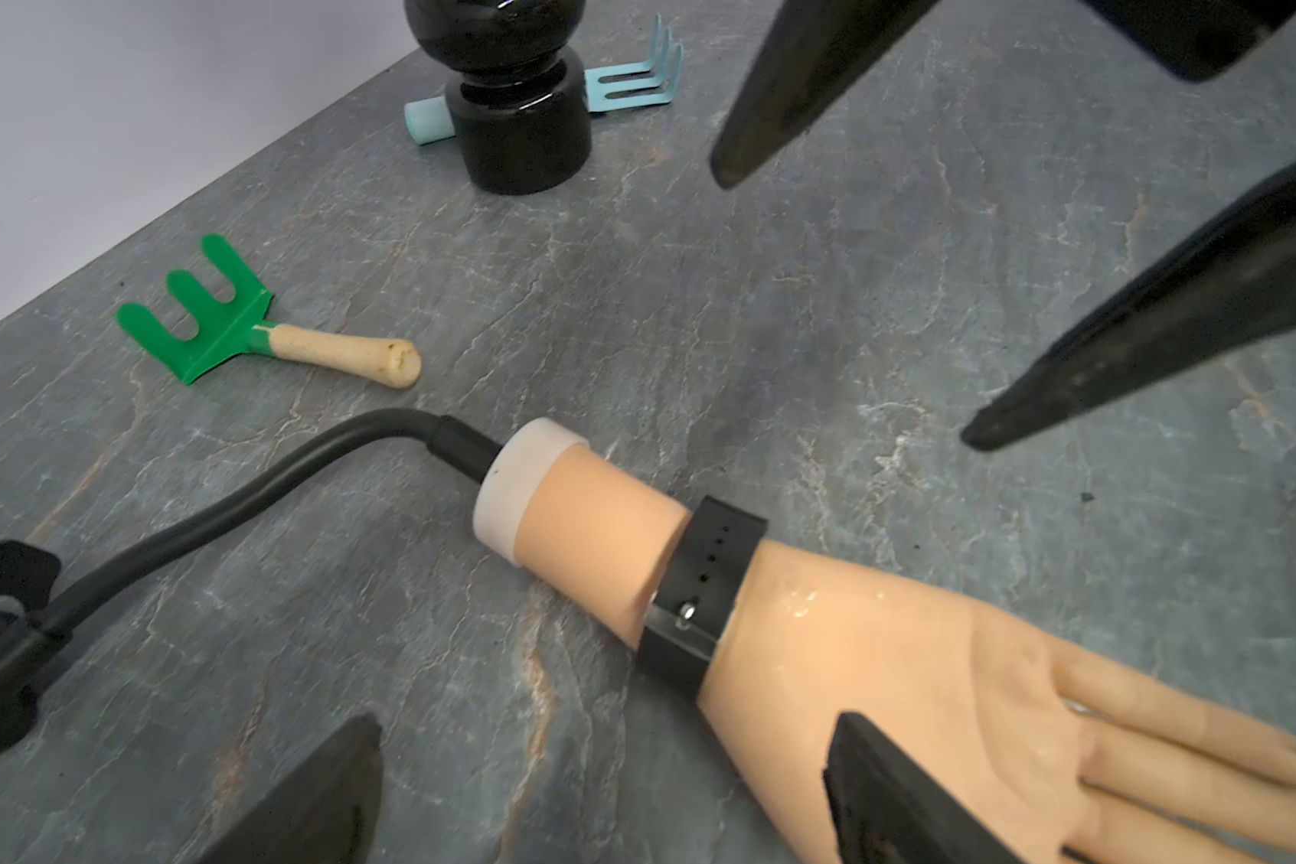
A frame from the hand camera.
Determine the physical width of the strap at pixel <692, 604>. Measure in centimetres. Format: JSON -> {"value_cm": 2.0}
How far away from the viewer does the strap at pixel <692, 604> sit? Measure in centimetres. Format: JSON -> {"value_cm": 13.9}
